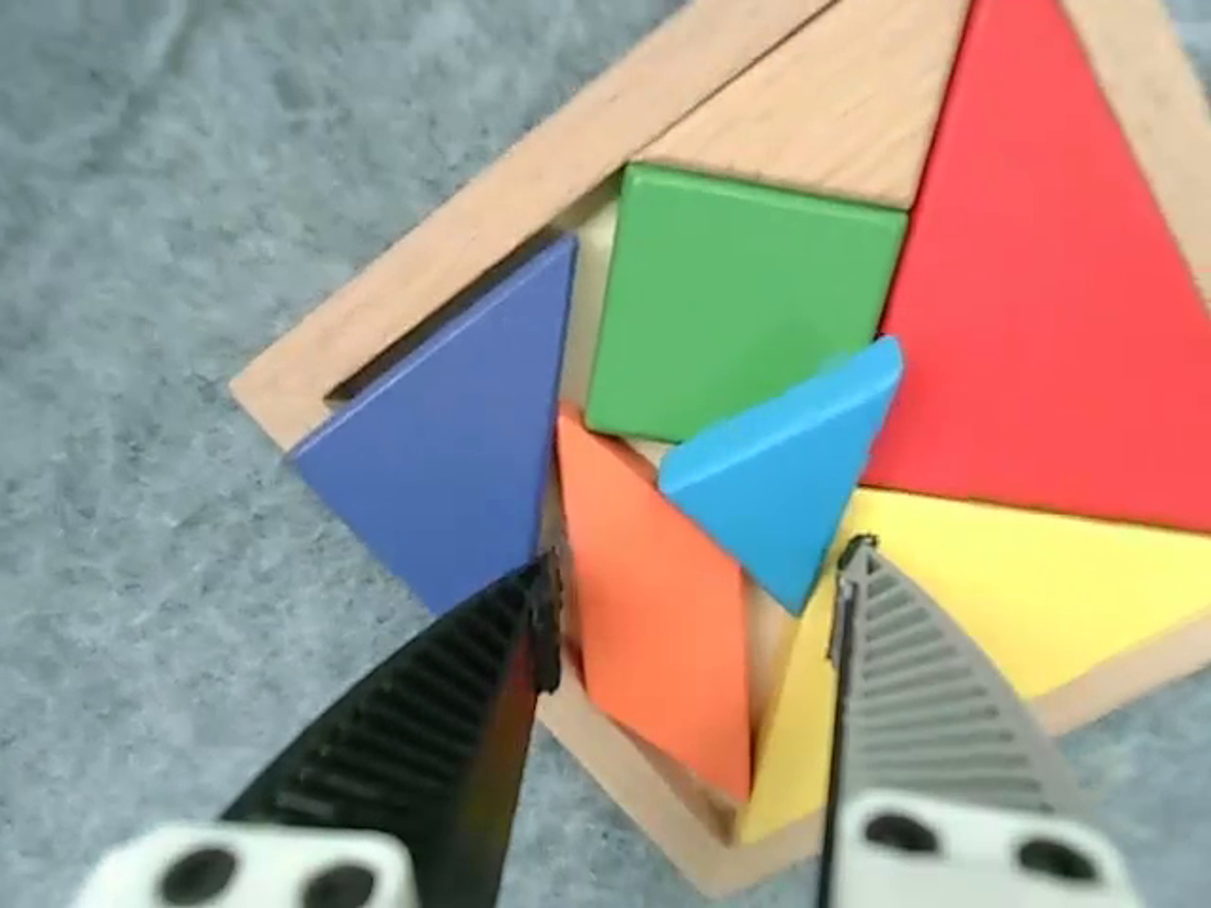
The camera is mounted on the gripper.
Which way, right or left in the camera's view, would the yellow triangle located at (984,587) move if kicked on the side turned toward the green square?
right

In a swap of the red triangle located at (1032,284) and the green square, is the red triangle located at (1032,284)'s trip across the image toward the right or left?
left

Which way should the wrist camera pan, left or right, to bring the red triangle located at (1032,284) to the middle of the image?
right

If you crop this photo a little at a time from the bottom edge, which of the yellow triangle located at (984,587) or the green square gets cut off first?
the yellow triangle

